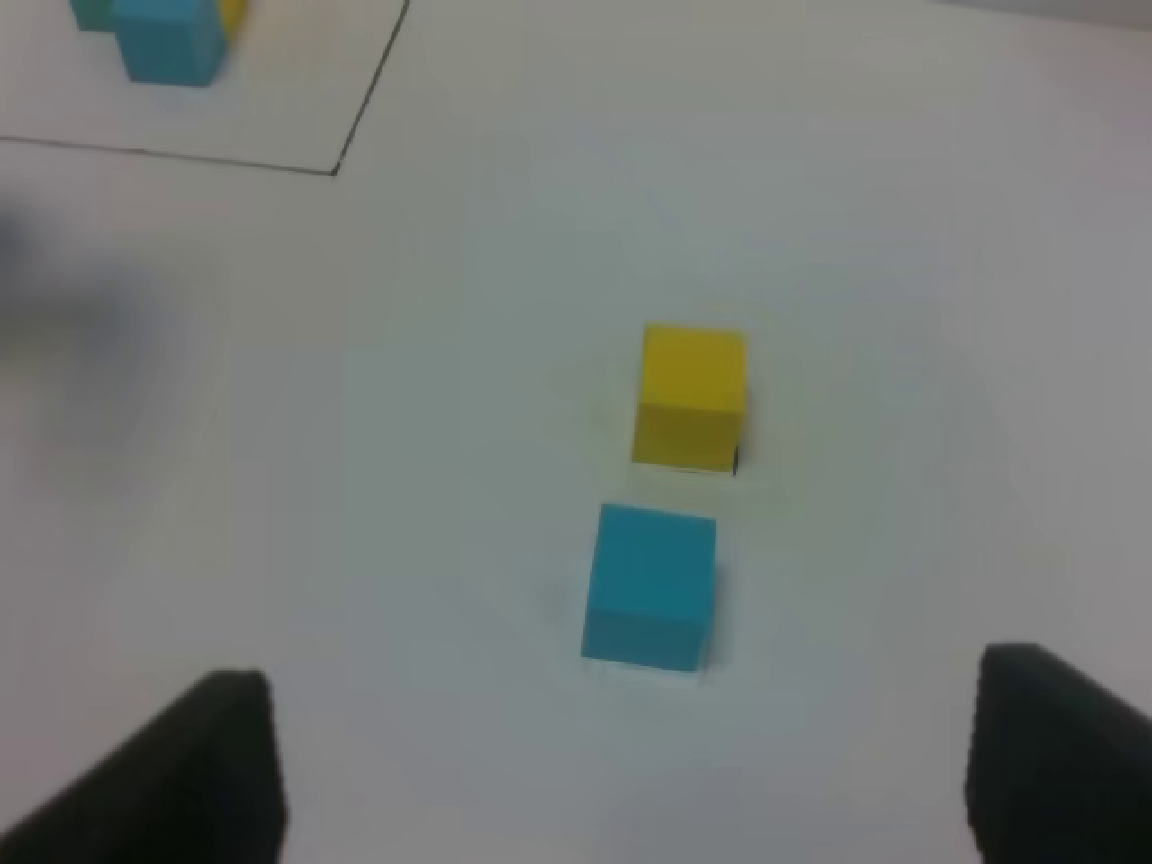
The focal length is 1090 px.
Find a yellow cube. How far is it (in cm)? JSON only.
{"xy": [692, 396], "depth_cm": 41.2}
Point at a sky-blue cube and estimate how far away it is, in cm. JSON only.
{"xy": [650, 585], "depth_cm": 36.3}
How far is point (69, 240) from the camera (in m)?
0.492
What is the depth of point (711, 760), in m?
0.362
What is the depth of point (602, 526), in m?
0.376
